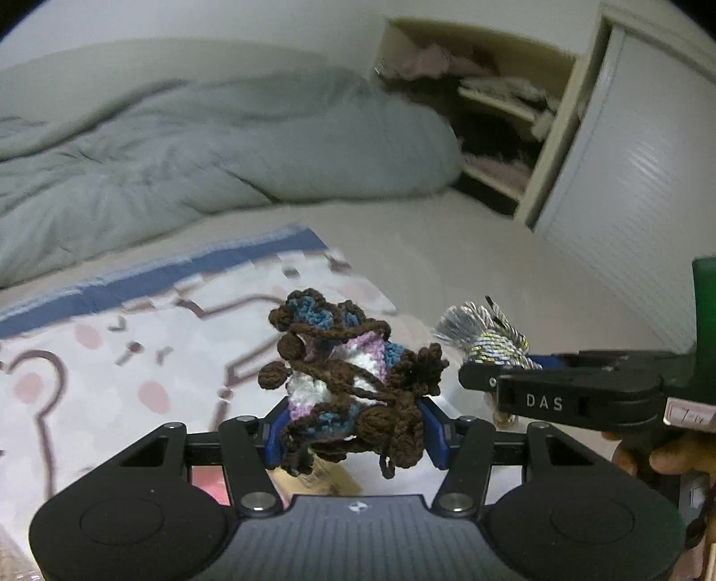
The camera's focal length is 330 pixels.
I'd like the distance from the camera to the point at 284,286. (in inches) Reply in plain English.
Looks like 17.7 inches.

what is distance of the point at 326,172 to the camera
(in inches) Reply in plain English.
Approximately 27.7 inches.

Where in the image can you see an open wardrobe?
506,120

Give a pixel on the pink-patterned blanket, and its distance along the optical axis in inches.
89,357, 11.3 inches

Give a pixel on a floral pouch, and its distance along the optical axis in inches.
I don't see any floral pouch in this image.

